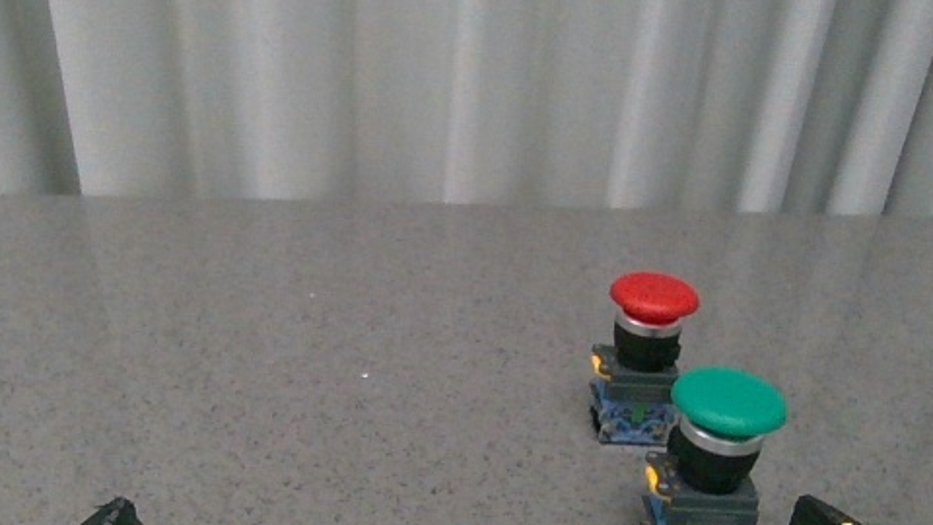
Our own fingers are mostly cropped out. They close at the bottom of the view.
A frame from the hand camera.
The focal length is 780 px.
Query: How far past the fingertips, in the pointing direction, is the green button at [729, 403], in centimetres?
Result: The green button at [729, 403]: 14.2 centimetres.
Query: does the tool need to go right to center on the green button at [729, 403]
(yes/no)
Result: Yes.
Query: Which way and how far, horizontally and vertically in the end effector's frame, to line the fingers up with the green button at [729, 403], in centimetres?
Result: You'd move 11.0 centimetres right and 7.9 centimetres down.
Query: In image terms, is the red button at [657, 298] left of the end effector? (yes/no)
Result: No.
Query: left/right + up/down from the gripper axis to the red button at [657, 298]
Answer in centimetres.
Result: Go 11.1 centimetres right and 8.0 centimetres down.
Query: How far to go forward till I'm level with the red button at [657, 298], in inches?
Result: Looks like 8.8 inches.
